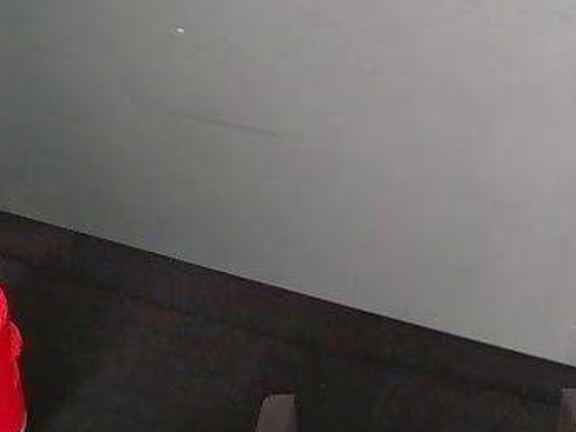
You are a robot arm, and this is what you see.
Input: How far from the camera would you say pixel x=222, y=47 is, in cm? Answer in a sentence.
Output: In this image, the depth of pixel x=222, y=47 is roughly 64.5 centimetres.
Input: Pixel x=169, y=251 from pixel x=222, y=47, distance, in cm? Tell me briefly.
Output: The straight-line distance between pixel x=169, y=251 and pixel x=222, y=47 is 26.0 centimetres.
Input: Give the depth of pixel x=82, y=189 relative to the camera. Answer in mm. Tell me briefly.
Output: Along the camera's viewing axis, pixel x=82, y=189 is 788 millimetres out.
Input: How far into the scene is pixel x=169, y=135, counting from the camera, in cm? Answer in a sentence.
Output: Relative to the camera, pixel x=169, y=135 sits at a depth of 71.5 centimetres.
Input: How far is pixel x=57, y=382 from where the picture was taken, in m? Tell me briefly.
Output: Pixel x=57, y=382 appears at a camera distance of 0.322 metres.
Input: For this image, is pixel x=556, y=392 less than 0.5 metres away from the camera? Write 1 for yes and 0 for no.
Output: 1
